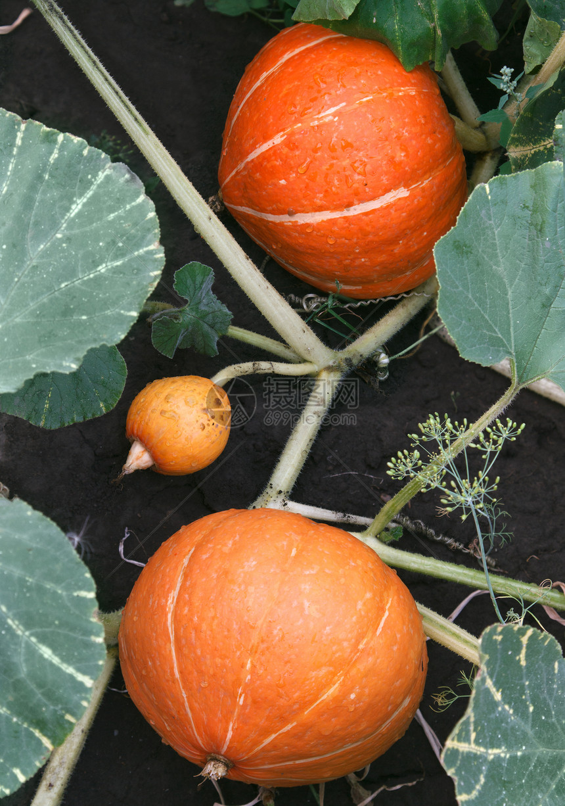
Tell me the distance from the viewpoint to the ripe orange pumpkin on soil at 272,647.
A: 533 millimetres
B: 310 millimetres
-> A: 533 millimetres
What is the depth value of the green pumpkin leaf at 192,315?
A: 125 millimetres
B: 215 millimetres
C: 642 millimetres
D: 372 millimetres
-> C: 642 millimetres
Guess how far pixel 322,154 is from the lens.
A: 609 millimetres
B: 293 millimetres
C: 2645 millimetres
D: 1270 millimetres
-> A: 609 millimetres
